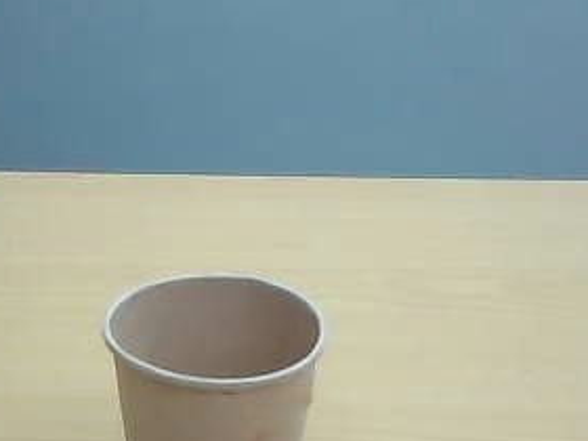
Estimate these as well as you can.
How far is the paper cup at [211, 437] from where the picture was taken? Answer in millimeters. 285 mm
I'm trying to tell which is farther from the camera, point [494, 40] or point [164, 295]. point [494, 40]
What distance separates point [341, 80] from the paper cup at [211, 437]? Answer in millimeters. 459 mm
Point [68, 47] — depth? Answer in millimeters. 688 mm
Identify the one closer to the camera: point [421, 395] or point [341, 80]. point [421, 395]
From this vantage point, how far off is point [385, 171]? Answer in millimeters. 738 mm
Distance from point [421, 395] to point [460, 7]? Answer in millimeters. 341 mm
